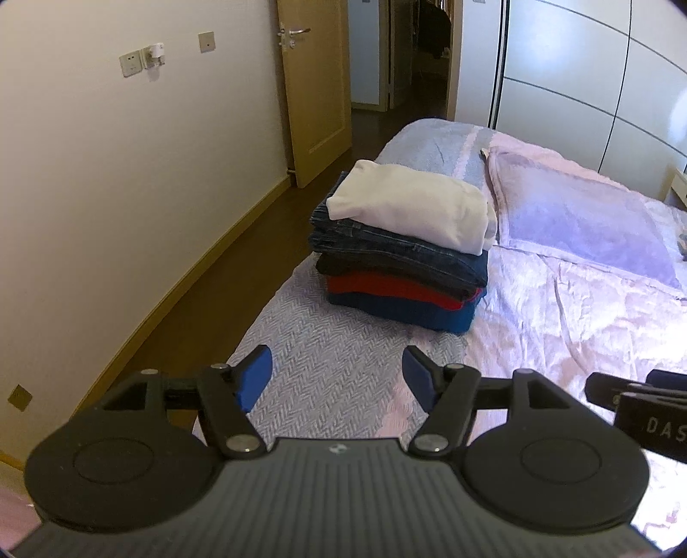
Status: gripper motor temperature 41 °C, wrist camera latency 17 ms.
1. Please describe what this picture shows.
A stack of folded clothes rests on a bed with a pale patterned cover, beside a lilac pillow, with a black gripper in the foreground and an open wooden door beyond.
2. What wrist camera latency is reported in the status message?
The reported wrist camera latency is 17 ms.
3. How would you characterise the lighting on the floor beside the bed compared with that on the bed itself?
The floor is in darker shade, while the bed is more brightly lit.
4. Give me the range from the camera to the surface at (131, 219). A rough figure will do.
About 1042 mm.
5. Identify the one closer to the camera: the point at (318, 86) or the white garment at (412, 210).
The white garment.
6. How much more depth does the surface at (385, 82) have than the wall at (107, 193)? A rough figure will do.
About 1890 mm.
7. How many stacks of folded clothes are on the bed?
There is one stack of folded clothes on the bed.
